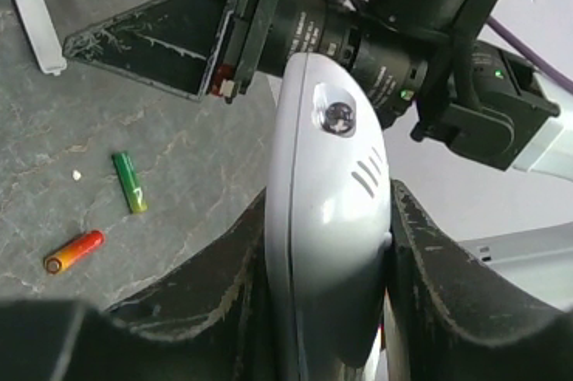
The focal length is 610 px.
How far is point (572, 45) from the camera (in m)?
0.81
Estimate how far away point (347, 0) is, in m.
0.38
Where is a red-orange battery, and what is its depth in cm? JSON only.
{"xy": [78, 248], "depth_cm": 33.4}
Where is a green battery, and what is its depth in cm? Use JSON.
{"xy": [123, 161], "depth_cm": 40.8}
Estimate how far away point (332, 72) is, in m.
0.12
